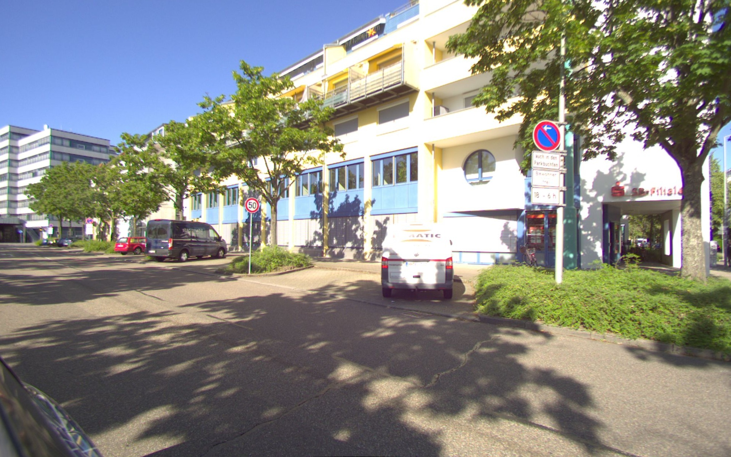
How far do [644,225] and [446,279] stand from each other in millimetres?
36453

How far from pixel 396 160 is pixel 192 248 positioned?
13416 millimetres

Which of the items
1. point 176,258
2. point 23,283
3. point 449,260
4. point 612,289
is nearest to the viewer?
point 612,289

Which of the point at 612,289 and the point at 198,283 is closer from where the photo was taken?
the point at 612,289

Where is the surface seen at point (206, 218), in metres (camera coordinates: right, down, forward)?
(-15.98, -0.93, 39.66)

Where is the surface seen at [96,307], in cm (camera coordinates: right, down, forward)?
(-566, 167, 815)

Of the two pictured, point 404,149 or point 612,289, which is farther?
point 404,149

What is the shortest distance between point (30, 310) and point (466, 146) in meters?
18.5

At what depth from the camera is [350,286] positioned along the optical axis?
1217cm

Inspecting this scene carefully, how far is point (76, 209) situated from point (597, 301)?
61.2 m

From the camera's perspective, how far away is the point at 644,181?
16.4 m

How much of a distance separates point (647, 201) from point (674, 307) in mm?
14990

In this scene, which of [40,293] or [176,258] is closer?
[40,293]

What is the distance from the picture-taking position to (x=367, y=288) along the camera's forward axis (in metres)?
11.5

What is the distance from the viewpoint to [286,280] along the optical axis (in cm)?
1390

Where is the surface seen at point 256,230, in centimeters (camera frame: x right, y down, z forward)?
(-877, 30, 3228)

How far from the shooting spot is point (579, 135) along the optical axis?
1767 cm

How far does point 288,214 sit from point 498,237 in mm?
15781

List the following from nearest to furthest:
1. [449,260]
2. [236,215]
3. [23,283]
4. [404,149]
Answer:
[449,260] → [23,283] → [404,149] → [236,215]

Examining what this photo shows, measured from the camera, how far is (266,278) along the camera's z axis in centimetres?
1430

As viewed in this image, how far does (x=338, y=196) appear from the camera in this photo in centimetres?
2495

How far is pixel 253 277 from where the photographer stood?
14.7 metres

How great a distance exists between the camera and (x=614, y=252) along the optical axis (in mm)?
19960
